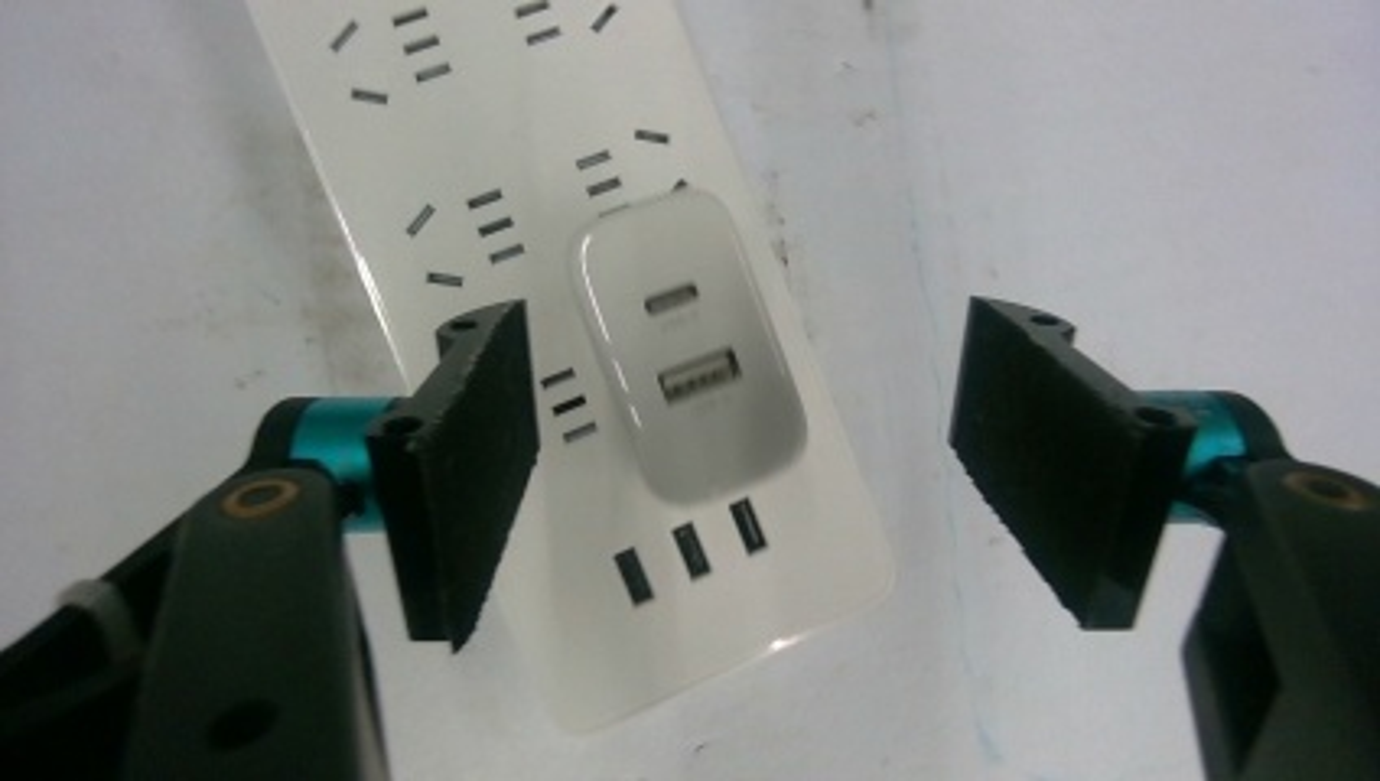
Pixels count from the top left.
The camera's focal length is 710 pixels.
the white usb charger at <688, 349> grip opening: 4 centimeters
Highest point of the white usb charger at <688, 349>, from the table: 3 centimeters
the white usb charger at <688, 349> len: 7 centimeters
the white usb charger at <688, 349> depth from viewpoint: 16 centimeters
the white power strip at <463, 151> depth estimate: 15 centimeters
